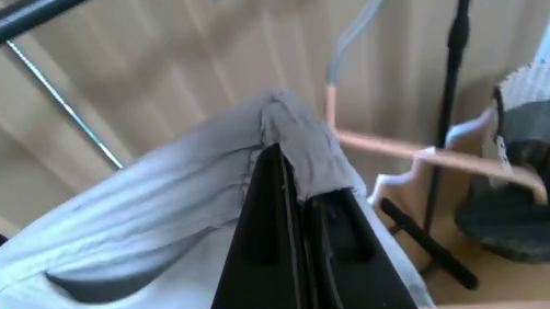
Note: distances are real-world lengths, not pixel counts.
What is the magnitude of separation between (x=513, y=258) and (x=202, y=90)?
106.4cm

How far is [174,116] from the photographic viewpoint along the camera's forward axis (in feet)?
2.443

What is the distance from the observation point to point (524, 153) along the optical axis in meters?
1.184

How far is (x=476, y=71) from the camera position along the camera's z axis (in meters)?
1.211

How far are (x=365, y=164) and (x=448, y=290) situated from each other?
0.470 m

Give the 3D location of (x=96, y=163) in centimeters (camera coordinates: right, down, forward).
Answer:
(-35.0, 1.8, 68.9)

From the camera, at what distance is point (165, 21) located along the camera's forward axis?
628 millimetres

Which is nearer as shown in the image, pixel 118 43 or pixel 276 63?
pixel 118 43

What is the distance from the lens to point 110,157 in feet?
2.267

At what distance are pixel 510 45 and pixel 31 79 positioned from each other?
4.463 ft

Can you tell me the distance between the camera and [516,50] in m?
1.244

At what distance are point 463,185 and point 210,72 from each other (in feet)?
3.383

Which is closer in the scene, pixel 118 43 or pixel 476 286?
pixel 118 43

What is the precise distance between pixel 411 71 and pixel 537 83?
0.358m

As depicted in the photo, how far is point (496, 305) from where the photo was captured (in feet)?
3.427

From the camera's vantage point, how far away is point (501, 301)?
104.6 cm

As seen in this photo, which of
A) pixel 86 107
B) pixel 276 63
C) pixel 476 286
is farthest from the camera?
pixel 476 286

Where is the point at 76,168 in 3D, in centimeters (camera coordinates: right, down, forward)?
(-39.8, 2.7, 69.9)

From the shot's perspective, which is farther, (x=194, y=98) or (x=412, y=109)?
(x=412, y=109)

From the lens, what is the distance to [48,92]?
1.870 ft

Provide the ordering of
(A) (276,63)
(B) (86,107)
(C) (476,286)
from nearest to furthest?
1. (B) (86,107)
2. (A) (276,63)
3. (C) (476,286)

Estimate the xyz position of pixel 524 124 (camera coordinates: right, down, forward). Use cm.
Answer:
(77.5, -9.3, 112.2)

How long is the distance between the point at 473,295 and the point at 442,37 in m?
0.773
